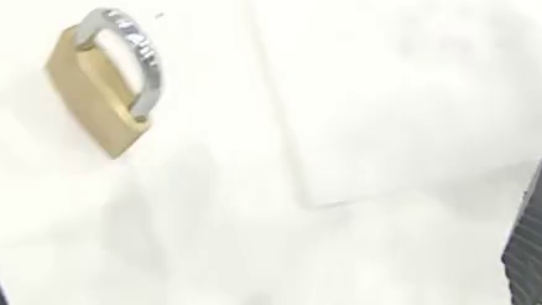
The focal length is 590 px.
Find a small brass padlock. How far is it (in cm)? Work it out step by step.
Location: (98, 87)
Edge pixels: (71, 26), (149, 122)
Apparent size = √((149 - 71)² + (122 - 26)²) = 124 px
Real size ≈ 4.3 cm
Depth = focal length × real size / apparent size = 590 × 4.3 / 124 = 20.5 cm
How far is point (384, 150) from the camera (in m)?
0.30
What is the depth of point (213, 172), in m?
0.25
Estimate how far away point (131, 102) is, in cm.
21.4
